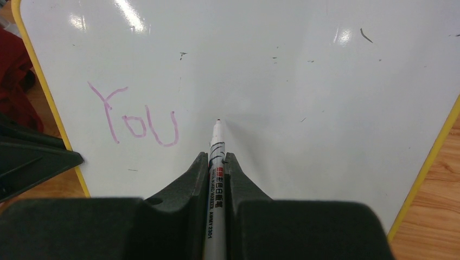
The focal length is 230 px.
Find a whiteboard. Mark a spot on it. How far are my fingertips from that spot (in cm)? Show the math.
Where the fingertips would meet: at (218, 159), depth ~ 14.9 cm
Whiteboard: at (325, 77), depth ~ 18.0 cm
Forward = object depth - fingertip depth = 18.0 - 14.9 = 3.1 cm
Right of the fingertips ~ 8.1 cm
Down from the fingertips ~ -6.0 cm
Straight-line distance = sqrt(forward**2 + right**2 + down**2) = sqrt(3.1**2 + 8.1**2 + (-6.0)**2) = 10.5 cm
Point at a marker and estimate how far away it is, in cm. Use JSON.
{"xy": [215, 233], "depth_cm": 8.4}
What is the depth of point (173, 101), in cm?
20.5
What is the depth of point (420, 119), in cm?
18.6
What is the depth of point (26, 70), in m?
0.328
